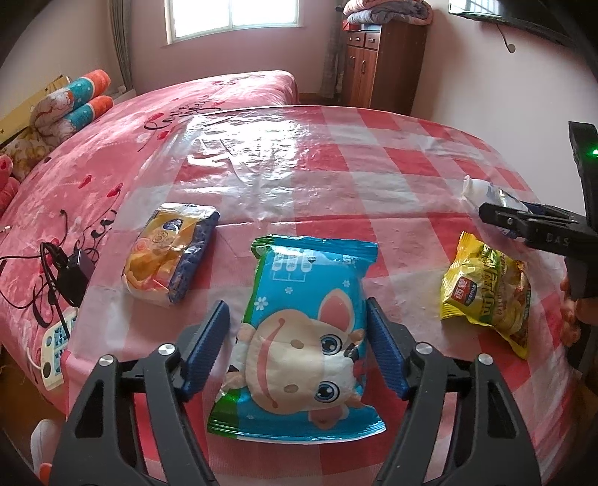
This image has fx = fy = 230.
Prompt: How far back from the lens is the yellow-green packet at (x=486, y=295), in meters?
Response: 0.106

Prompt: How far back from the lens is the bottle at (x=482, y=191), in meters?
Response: 0.166

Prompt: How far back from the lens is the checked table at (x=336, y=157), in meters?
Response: 0.218

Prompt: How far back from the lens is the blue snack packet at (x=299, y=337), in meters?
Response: 0.089

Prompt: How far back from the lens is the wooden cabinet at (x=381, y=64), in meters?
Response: 0.988

